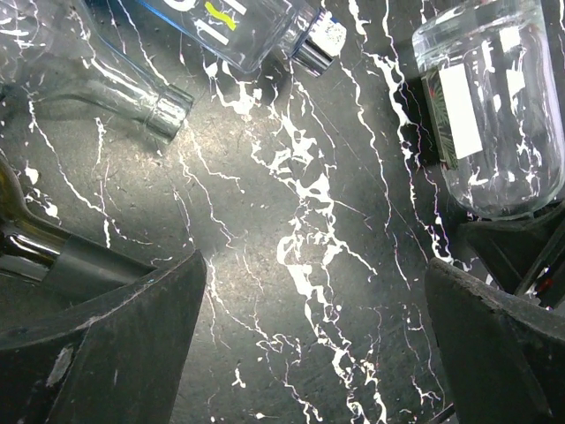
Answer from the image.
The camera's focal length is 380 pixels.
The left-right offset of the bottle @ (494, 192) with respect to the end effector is 15.9 centimeters right.
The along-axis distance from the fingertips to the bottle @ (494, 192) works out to 14.9 centimeters.
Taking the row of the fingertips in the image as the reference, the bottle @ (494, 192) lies above it.
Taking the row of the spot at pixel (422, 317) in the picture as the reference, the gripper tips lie above it.
